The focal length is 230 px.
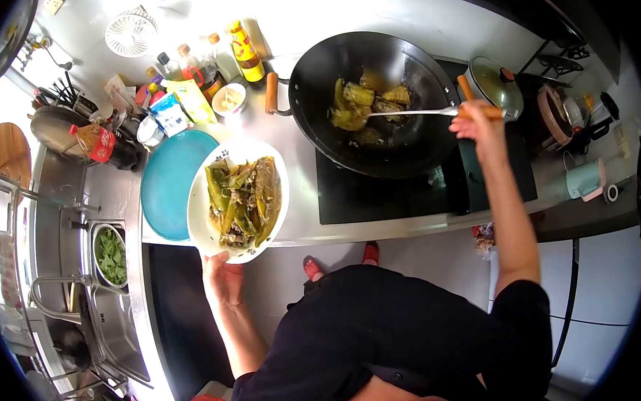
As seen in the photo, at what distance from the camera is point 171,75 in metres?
0.511

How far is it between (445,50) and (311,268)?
49.78 inches

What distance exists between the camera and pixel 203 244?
1.089 feet

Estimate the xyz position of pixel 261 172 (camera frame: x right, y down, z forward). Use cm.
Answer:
(-9.8, -4.6, 36.2)

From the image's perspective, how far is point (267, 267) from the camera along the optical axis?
1278 millimetres

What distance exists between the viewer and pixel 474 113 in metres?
0.279

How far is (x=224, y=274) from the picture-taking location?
13.64 inches

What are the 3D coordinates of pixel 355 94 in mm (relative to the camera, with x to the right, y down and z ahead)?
(89, -261, 509)

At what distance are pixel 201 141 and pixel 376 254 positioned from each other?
1088 mm

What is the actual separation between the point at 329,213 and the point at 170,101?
588 millimetres

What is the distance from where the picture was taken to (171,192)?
57.5cm

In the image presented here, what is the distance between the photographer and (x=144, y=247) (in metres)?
0.570

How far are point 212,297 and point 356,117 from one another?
499 mm

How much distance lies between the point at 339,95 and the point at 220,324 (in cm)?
56.7

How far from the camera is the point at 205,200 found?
36.9cm

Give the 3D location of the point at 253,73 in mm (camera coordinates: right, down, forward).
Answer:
(-199, -380, 578)

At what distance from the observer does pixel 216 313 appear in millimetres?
317
